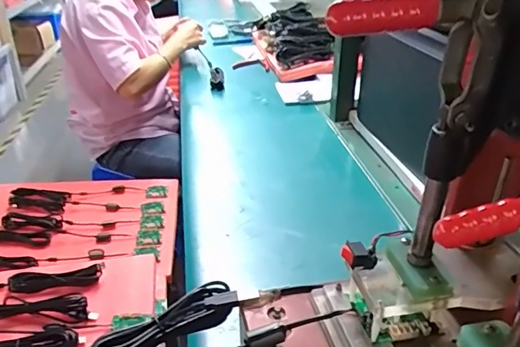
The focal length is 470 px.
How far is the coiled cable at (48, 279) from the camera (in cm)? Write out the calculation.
Opposite edges: (6, 285), (101, 273)
Physical span ≈ 15.8 cm
Span in the image = sqrt((101 - 6)^2 + (285 - 273)^2) = 96 px
Depth = focal length * physical span / span in the image = 470 * 15.8 / 96 = 77.4 cm
